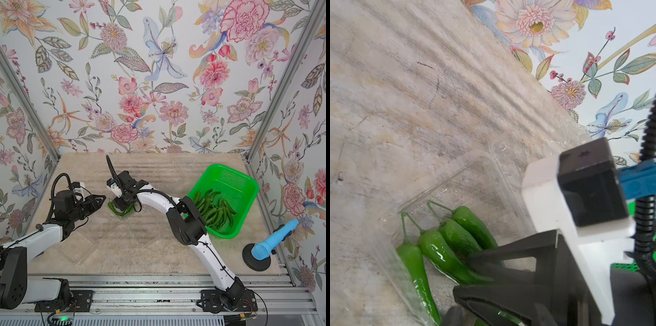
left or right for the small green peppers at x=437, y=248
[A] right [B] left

[B] left

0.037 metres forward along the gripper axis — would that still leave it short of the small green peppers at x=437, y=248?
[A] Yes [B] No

[A] Yes

